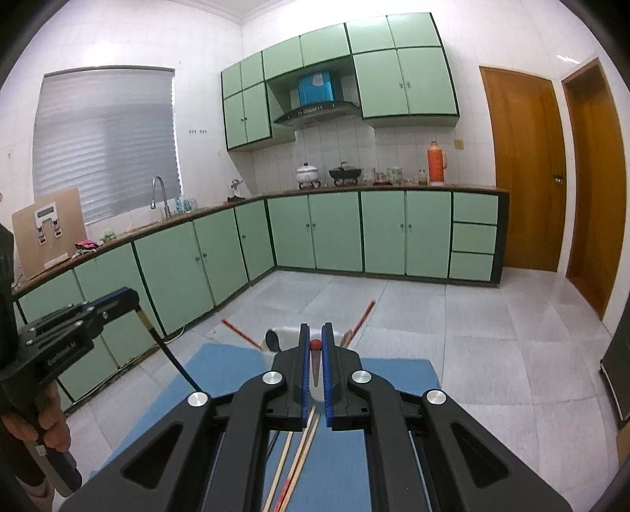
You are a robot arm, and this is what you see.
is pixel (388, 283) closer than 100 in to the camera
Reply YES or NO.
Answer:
YES
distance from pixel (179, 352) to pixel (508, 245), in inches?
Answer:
approx 115.5 in
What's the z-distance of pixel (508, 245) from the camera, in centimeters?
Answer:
It's 181.5 cm away.
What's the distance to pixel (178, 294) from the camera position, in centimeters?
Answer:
147.6 cm or so.
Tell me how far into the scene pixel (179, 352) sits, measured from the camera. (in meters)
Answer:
About 1.326 m.
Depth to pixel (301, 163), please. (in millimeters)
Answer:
The depth is 2510 mm.
